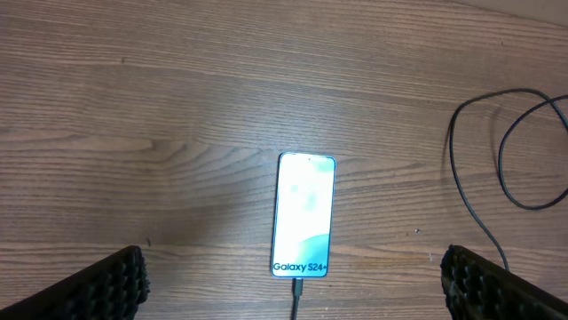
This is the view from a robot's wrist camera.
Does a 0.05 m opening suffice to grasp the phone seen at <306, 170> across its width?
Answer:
nope
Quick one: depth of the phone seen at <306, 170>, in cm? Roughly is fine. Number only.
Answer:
37
